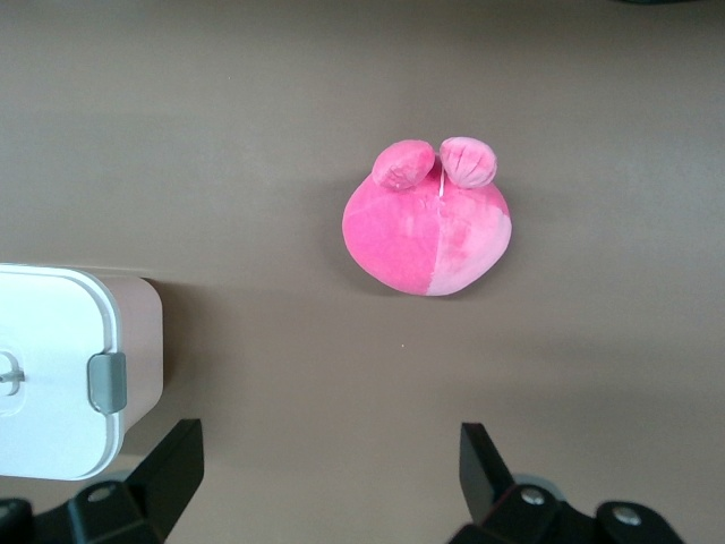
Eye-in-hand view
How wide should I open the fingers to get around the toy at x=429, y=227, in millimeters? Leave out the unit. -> 185
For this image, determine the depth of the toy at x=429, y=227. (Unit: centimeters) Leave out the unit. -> 42.9
